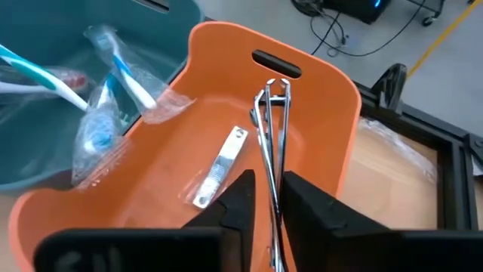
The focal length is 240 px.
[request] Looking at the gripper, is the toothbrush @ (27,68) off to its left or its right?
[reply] left
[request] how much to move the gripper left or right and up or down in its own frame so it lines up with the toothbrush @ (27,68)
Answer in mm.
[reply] left: 176 millimetres, then up: 40 millimetres
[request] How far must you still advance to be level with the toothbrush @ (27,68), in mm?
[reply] 96 millimetres
